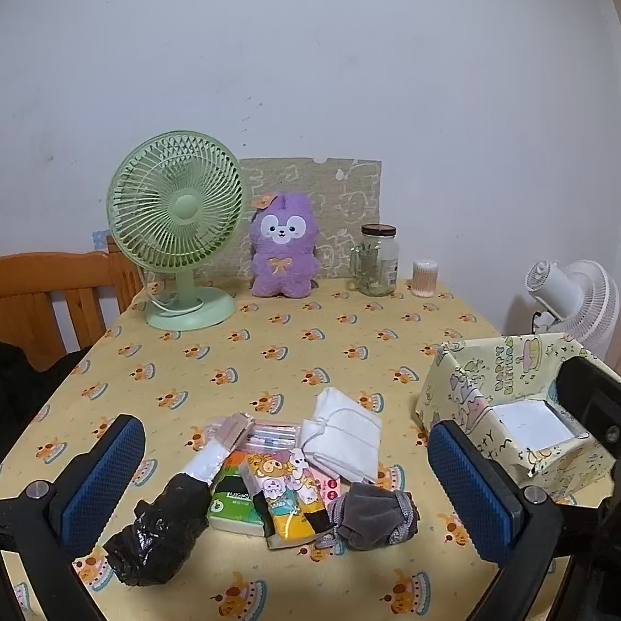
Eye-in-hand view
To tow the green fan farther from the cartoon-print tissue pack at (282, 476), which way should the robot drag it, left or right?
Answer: left
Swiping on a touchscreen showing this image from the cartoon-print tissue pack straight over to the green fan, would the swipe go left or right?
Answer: left
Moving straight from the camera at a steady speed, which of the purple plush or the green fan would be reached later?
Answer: the purple plush
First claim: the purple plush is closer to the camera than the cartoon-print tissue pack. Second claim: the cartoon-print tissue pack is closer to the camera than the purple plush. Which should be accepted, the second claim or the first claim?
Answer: the second claim
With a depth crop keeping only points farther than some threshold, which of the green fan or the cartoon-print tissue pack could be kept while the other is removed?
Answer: the green fan
